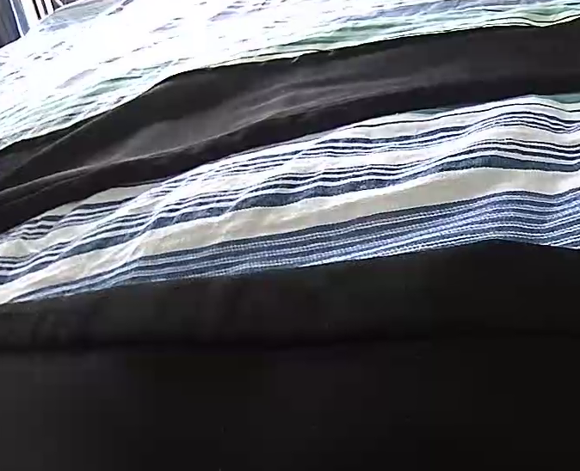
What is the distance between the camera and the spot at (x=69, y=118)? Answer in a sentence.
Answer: From where the picture was taken, the spot at (x=69, y=118) is about 43.6 cm away.
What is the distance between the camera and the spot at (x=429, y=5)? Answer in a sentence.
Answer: From where the picture was taken, the spot at (x=429, y=5) is about 46.6 cm away.
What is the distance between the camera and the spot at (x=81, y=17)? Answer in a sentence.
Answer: From where the picture was taken, the spot at (x=81, y=17) is about 137.9 cm away.
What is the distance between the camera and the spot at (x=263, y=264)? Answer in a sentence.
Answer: From where the picture was taken, the spot at (x=263, y=264) is about 16.3 cm away.
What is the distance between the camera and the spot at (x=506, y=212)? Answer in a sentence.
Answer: From where the picture was taken, the spot at (x=506, y=212) is about 15.0 cm away.
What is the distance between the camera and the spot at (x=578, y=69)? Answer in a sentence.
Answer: From where the picture was taken, the spot at (x=578, y=69) is about 24.1 cm away.
